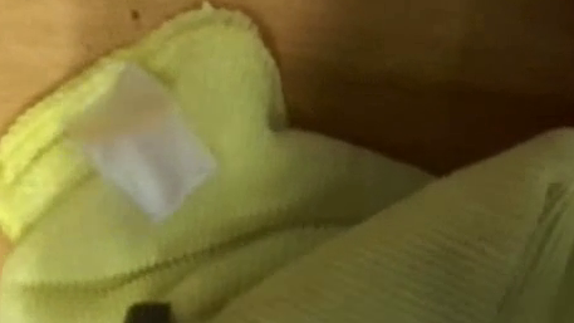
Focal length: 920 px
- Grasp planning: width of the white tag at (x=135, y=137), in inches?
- 1 in.
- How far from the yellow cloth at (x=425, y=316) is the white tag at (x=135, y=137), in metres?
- 0.06 m.
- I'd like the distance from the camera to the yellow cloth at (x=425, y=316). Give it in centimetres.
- 16 cm.
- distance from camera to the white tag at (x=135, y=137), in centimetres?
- 17 cm.
